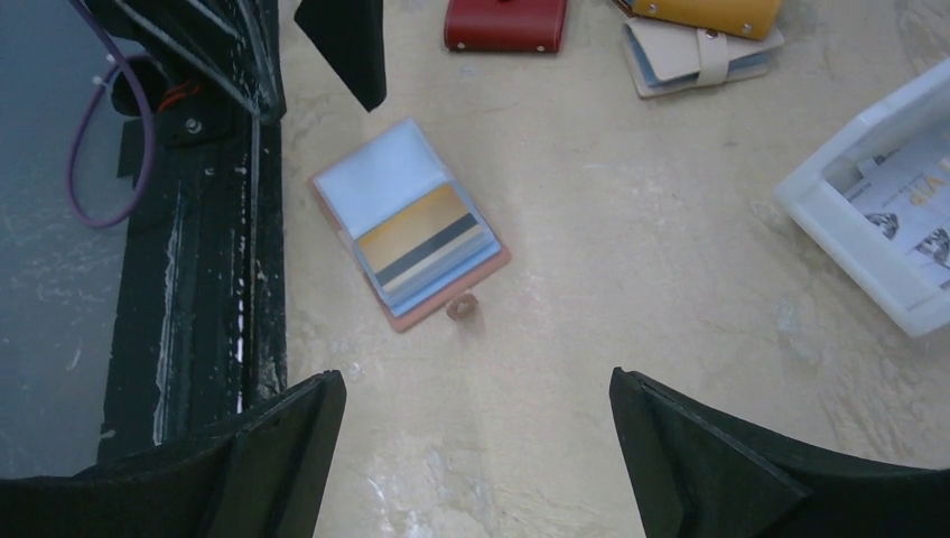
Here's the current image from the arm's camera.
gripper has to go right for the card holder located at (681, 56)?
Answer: yes
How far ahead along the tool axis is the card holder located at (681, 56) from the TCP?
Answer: about 31.3 cm
